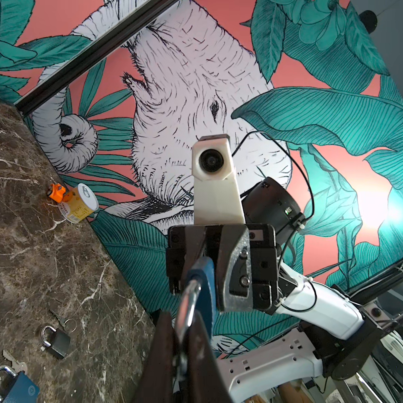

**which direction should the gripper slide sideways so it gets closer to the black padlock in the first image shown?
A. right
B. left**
B

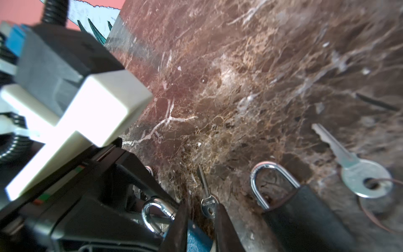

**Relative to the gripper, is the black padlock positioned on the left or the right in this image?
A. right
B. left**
A

